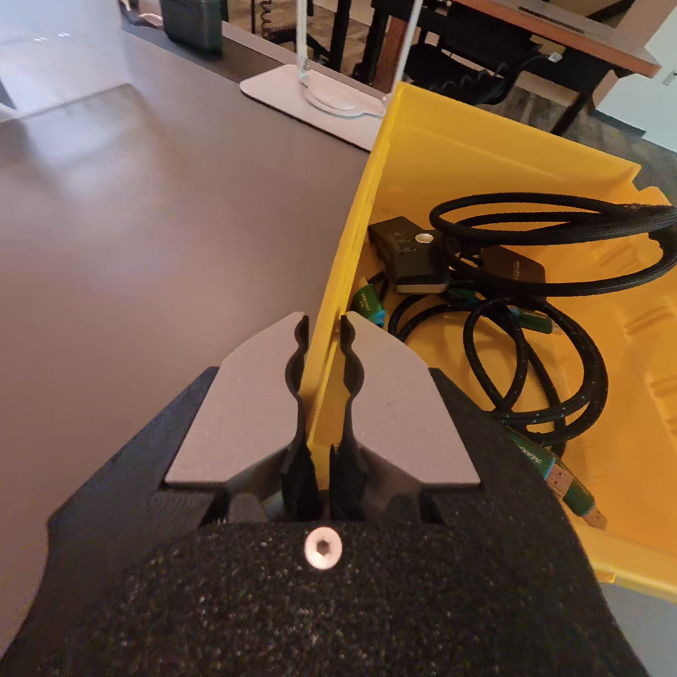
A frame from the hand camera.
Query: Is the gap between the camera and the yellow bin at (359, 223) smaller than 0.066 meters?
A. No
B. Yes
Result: A
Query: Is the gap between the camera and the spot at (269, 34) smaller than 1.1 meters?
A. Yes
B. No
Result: B
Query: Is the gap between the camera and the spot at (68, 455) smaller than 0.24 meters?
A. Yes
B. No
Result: A
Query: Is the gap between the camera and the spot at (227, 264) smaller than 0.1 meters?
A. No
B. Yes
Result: A
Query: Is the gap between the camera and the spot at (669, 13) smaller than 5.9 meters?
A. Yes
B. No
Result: A
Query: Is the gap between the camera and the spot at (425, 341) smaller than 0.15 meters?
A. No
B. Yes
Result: A
